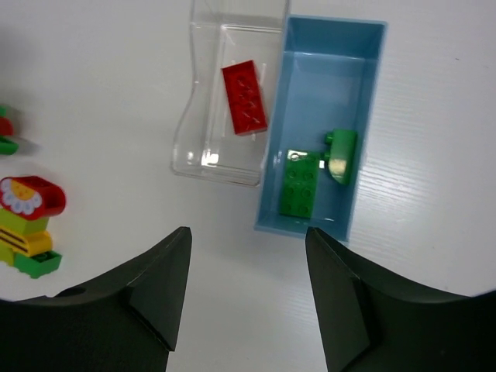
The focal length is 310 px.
(1) To grasp the red block seen at (240, 77), what opening width is needed?
Solution: 1.2 in
(2) quick check: the red block seen at (240, 77) or the green brick seen at (43, 263) closer to cam?
Solution: the red block
(3) What's the real length of the red block seen at (240, 77), longest dimension?
Solution: 2.6 in
